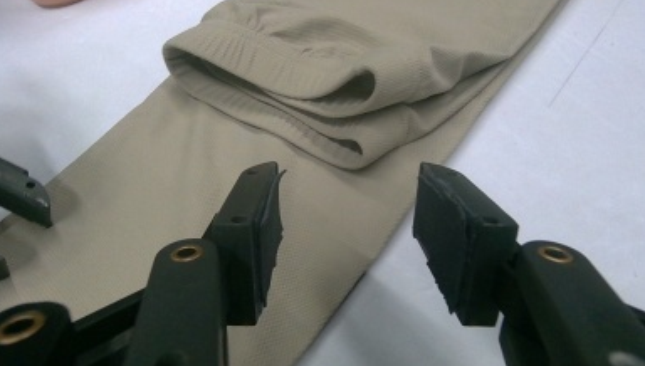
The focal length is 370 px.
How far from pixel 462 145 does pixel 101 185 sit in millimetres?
167

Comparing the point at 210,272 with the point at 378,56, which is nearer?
the point at 210,272

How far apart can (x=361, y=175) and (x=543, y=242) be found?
8.9cm

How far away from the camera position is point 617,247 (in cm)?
12.6

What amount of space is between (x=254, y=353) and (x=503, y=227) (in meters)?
0.086

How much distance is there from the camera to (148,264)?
0.138m

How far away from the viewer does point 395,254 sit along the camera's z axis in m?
0.133

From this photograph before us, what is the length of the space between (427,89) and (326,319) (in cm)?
10.2

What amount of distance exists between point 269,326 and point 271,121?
0.095 m

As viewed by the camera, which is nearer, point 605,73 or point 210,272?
point 210,272

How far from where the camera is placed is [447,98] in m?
0.173

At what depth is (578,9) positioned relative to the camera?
214 mm

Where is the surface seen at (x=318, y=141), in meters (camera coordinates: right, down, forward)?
(-0.002, -0.019, 0.165)

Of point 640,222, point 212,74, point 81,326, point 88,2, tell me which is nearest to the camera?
point 81,326

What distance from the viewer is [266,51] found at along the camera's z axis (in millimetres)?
174

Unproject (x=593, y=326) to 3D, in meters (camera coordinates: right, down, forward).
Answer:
(0.039, 0.021, 0.052)

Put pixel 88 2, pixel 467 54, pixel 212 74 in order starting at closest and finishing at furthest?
1. pixel 467 54
2. pixel 212 74
3. pixel 88 2

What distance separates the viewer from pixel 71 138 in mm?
195

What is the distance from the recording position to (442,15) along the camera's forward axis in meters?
0.216

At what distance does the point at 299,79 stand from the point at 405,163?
6.0 cm

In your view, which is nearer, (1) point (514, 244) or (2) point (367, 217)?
(1) point (514, 244)

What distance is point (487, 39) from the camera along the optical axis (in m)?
0.202

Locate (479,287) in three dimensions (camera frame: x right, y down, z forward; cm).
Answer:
(3.2, 2.1, 7.4)
